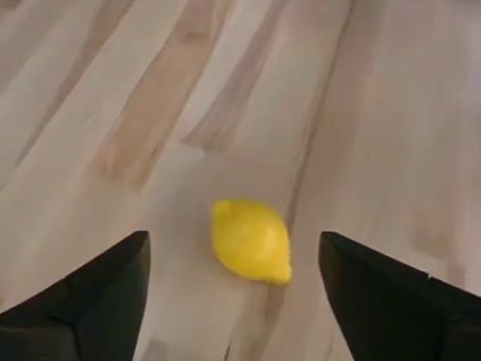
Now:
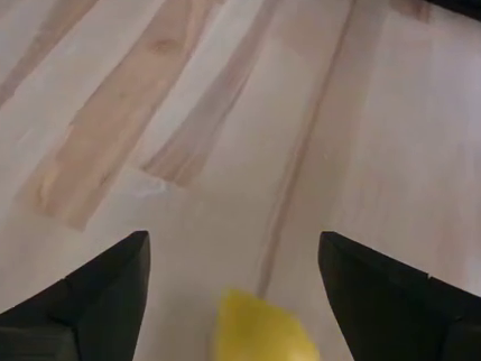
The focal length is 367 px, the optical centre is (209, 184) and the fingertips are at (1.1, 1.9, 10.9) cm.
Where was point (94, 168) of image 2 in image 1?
[146, 144]
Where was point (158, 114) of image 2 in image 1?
[193, 97]
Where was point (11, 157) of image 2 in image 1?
[80, 139]
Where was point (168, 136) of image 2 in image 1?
[203, 114]
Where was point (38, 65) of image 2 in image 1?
[92, 62]
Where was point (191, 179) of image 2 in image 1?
[225, 147]
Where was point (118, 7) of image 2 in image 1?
[151, 7]
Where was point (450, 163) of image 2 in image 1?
[447, 121]
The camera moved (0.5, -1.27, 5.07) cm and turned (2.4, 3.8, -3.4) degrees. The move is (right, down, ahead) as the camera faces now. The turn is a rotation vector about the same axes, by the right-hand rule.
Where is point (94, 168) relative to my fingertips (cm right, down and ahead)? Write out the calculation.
Same point in image 1: (146, 144)
Lens distortion: small
Corrected for the turn = (146, 144) rotated by (-2.4, -3.8, 3.4) degrees = (123, 155)
Shift in x = 123 - 94 = 29 px
Pixels from centre = 123 - 209 = -86 px
Depth = (focal length * move right - pixels from centre * move ahead) / shift = (367 * 0.5 - (-86) * 5.07) / 29 = (183.5 - (-436.02)) / 29 = 619.52 / 29 = 21.4 cm
Right of the camera = (x - centre x) * depth / focal length = (94 - 209) * 21.4 / 367 = -6.7 cm
Down from the camera = (y - centre y) * depth / focal length = (168 - 184) * 21.4 / 367 = -0.9 cm
From the fingertips = (right, down, depth) - fingertips = (-6.7, -0.9, 21.4) - (1.1, 1.9, 10.9) = (-7.8, -2.8, 10.5) cm
Would closing now pinch that exact spot? no
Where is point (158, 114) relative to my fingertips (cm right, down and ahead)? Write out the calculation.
Same point in image 1: (193, 97)
Lens distortion: small
Corrected for the turn = (193, 97) rotated by (-2.4, -3.8, 3.4) degrees = (173, 111)
Shift in x = 173 - 158 = 15 px
Pixels from centre = 173 - 209 = -36 px
Depth = (focal length * move right - pixels from centre * move ahead) / shift = (367 * 0.5 - (-36) * 5.07) / 15 = (183.5 - (-182.52)) / 15 = 366.02 / 15 = 24.4 cm
Right of the camera = (x - centre x) * depth / focal length = (158 - 209) * 24.4 / 367 = -3.4 cm
Down from the camera = (y - centre y) * depth / focal length = (114 - 184) * 24.4 / 367 = -4.7 cm
From the fingertips = (right, down, depth) - fingertips = (-3.4, -4.7, 24.4) - (1.1, 1.9, 10.9) = (-4.5, -6.6, 13.5) cm
Would closing now pinch that exact spot? no
